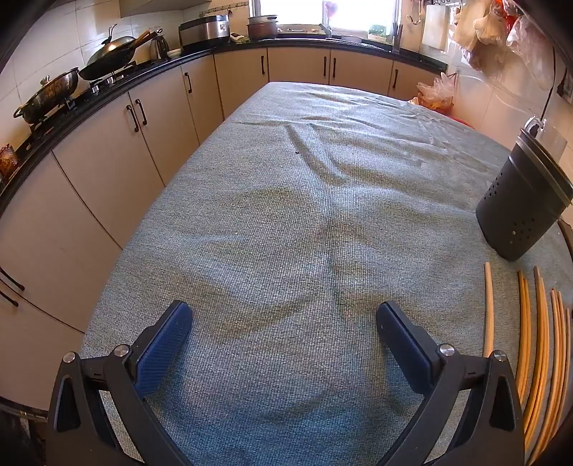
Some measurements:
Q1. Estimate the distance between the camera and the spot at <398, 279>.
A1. Its depth is about 12.0 cm.

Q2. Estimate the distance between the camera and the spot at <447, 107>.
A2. Its depth is about 76.3 cm.

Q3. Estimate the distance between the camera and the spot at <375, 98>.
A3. Its depth is about 33.3 cm.

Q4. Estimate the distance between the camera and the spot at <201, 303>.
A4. Its depth is about 10.9 cm.

